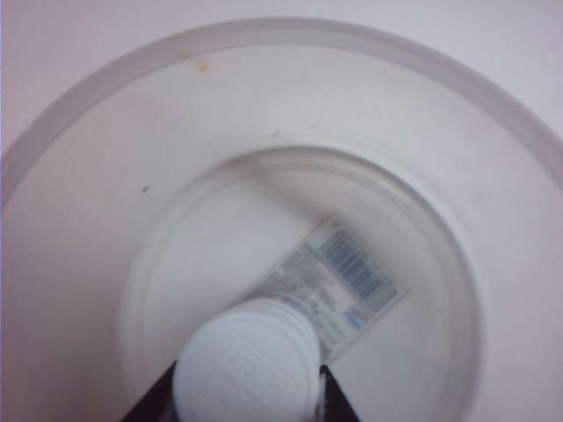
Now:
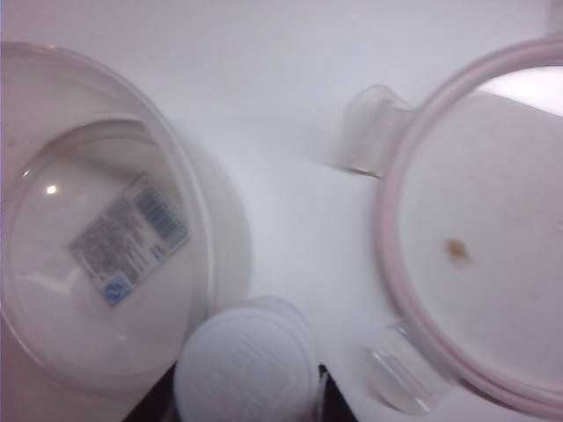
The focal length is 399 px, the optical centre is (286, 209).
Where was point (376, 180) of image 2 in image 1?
out of view
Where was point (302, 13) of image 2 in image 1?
out of view
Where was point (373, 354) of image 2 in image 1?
out of view
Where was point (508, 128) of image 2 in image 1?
out of view
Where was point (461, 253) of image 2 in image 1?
out of view
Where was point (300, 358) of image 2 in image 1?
moved
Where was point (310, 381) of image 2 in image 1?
moved
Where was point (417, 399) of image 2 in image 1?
out of view
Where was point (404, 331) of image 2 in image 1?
out of view
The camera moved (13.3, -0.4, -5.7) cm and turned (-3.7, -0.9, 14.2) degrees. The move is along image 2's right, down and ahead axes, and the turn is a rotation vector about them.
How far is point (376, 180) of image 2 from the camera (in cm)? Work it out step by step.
Same point in image 1: out of view, so can't triangulate
Depth by eye ≈ 18.5 cm
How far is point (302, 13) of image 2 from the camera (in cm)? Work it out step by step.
Same point in image 1: out of view, so can't triangulate
Depth by eye ≈ 19.3 cm
